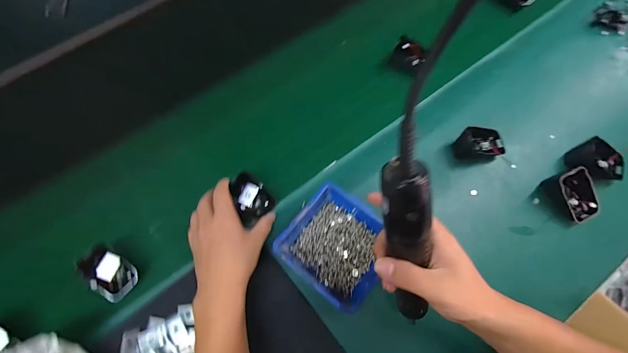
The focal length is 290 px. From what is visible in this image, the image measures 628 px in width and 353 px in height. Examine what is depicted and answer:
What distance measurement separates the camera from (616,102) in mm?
471

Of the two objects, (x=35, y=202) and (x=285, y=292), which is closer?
(x=285, y=292)

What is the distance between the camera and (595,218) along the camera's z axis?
1.304 ft

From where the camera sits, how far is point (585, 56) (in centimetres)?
51.6

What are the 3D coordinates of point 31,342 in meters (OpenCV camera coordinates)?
(-0.305, 0.180, 0.311)

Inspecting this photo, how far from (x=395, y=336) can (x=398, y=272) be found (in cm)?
17.7

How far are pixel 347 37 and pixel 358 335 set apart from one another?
0.646 metres

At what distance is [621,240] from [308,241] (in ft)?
1.409

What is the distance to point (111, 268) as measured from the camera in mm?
394

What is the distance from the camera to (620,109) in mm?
463

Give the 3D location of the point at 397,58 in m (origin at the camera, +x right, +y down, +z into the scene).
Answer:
(0.147, -0.207, 0.505)

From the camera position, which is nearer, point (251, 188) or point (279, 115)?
point (251, 188)

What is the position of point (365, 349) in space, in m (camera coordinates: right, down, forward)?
(0.066, 0.219, 0.365)

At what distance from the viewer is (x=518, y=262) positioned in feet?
1.265

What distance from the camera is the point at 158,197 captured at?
0.439 metres

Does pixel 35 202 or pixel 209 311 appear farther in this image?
pixel 35 202

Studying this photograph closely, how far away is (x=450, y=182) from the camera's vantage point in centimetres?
43.6

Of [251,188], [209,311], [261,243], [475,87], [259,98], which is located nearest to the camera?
[209,311]

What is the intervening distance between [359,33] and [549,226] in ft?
1.864

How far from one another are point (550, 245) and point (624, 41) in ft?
1.386

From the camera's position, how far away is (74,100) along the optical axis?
568 mm

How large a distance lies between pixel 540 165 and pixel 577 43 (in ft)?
0.904

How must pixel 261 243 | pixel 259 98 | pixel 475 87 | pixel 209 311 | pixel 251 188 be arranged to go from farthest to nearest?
pixel 259 98
pixel 475 87
pixel 251 188
pixel 261 243
pixel 209 311
